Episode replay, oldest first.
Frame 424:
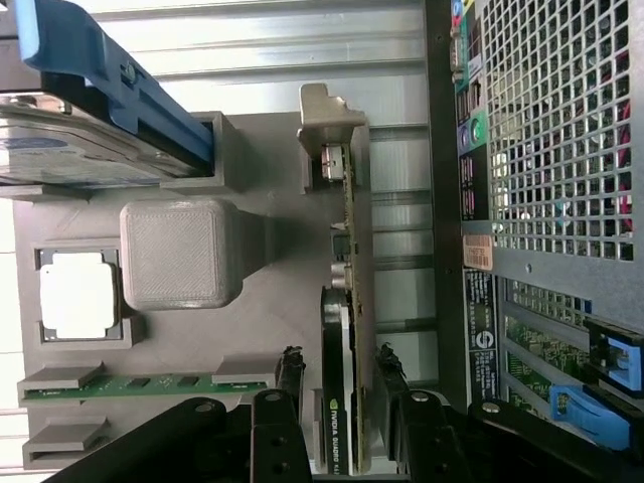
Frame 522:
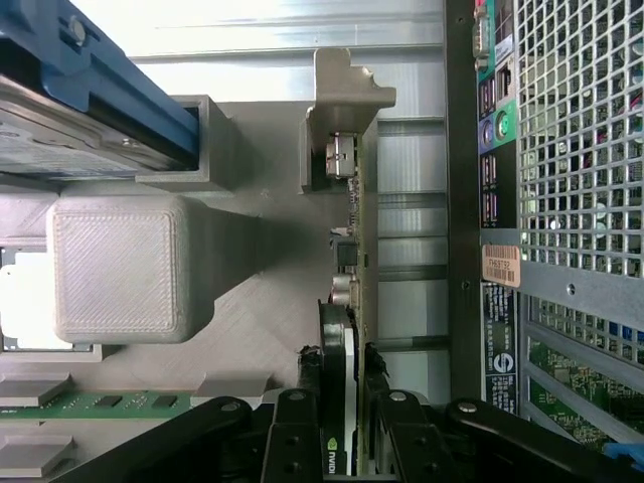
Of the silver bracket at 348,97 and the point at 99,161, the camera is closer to the silver bracket at 348,97.
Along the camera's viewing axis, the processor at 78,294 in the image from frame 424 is 224 millimeters out.
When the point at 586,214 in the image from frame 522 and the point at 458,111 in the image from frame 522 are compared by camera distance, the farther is the point at 458,111 in the image from frame 522.
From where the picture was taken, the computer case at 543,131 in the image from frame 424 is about 142 millimeters away.
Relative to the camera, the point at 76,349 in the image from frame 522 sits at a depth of 201 millimeters.
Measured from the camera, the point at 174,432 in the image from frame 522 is 88 millimeters away.
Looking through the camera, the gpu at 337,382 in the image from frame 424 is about 167 millimeters away.
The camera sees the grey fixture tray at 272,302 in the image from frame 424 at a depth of 242 millimeters.
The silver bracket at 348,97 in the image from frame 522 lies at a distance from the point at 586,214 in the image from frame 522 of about 81 millimeters.
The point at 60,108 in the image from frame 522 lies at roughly 92 millimeters from the camera.
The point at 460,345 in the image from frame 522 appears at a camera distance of 205 millimeters.
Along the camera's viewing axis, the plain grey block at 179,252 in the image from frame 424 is 99 millimeters out.
